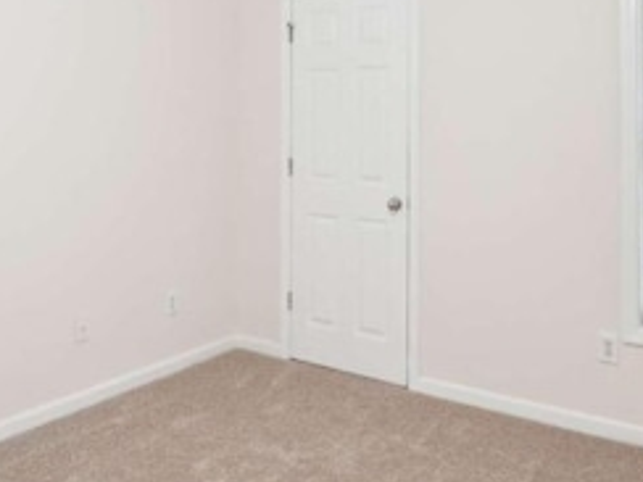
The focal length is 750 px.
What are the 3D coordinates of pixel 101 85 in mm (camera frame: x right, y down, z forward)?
(-1104, -778, 3603)

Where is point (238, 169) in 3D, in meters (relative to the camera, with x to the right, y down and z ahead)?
(-0.52, -0.45, 4.56)

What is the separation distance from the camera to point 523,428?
3636 mm

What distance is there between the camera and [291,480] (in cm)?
305

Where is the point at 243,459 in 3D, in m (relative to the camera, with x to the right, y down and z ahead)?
(-0.33, 0.88, 3.21)

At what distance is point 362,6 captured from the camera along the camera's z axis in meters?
4.00

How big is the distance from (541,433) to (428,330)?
72 cm

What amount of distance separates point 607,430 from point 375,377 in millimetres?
1168

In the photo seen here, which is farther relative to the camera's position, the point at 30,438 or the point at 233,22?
the point at 233,22

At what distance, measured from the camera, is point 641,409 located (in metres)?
3.47

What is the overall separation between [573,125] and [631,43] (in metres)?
0.42

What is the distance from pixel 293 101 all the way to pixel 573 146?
62.7 inches

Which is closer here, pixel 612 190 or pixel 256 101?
pixel 612 190

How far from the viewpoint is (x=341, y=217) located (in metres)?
4.24

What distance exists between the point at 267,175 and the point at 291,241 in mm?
415

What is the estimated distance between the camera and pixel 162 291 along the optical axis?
13.5 ft

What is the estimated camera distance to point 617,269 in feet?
11.2

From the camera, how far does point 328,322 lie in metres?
4.34

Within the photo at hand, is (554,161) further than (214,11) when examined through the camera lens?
No

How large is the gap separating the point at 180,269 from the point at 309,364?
0.91 metres

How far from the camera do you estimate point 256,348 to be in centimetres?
463
